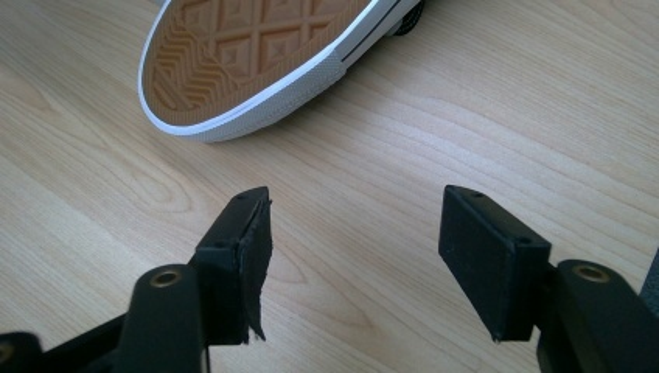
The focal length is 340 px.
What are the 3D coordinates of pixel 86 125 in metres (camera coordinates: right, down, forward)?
(-0.151, -0.038, 0.209)

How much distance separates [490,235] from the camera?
0.250 feet

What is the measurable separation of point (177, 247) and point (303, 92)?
110 mm

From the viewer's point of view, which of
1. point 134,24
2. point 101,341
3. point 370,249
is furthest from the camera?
point 134,24

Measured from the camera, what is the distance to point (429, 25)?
20.8cm

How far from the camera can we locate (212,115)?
0.160 metres

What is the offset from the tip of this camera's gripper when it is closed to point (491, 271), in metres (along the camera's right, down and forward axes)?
(0.028, 0.013, -0.037)

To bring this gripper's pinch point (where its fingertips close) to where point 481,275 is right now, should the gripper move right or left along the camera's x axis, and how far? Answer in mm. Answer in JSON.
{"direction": "right", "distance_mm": 27}

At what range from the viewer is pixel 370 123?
195 mm

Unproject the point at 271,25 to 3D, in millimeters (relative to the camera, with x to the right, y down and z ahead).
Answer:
(-26, -73, 153)

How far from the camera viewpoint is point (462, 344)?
0.538 feet

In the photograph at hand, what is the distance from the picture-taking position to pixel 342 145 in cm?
19.3

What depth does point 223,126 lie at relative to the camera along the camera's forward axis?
161mm

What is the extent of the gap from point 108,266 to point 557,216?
0.243 metres

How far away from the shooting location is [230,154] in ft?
0.646

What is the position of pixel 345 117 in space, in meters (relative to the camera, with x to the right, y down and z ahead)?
(0.010, -0.040, 0.197)

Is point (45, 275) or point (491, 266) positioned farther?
point (45, 275)

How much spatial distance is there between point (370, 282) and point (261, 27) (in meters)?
0.135

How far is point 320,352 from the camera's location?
16.8 cm

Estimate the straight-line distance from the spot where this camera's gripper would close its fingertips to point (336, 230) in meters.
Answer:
0.072

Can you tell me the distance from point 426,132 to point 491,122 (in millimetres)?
37

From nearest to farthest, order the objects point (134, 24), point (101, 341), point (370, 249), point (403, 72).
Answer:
point (101, 341) → point (370, 249) → point (403, 72) → point (134, 24)

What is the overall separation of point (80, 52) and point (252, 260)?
0.762 ft

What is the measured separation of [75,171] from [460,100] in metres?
0.232

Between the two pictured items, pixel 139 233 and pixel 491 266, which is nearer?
pixel 491 266

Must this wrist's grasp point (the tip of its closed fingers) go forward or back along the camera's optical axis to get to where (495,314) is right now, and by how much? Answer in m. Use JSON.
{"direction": "back", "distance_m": 0.037}
